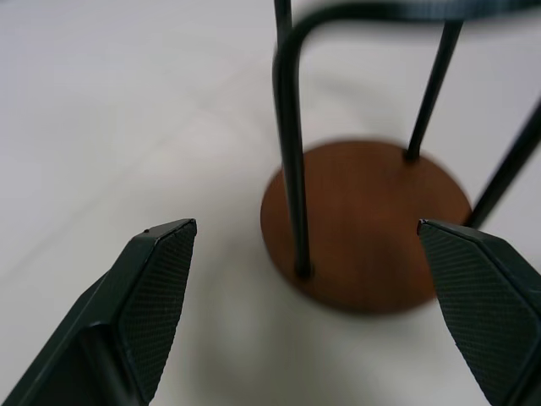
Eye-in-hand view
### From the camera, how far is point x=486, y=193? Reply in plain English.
The estimated depth of point x=486, y=193 from the camera is 123 millimetres.

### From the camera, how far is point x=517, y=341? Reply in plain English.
The estimated depth of point x=517, y=341 from the camera is 62 millimetres.

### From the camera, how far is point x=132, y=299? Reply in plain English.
The estimated depth of point x=132, y=299 from the camera is 62 millimetres.

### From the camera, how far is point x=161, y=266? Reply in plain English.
The estimated depth of point x=161, y=266 from the camera is 74 millimetres.

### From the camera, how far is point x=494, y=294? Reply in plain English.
The estimated depth of point x=494, y=294 from the camera is 68 millimetres.

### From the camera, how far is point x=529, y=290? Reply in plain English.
The estimated depth of point x=529, y=290 from the camera is 62 millimetres.

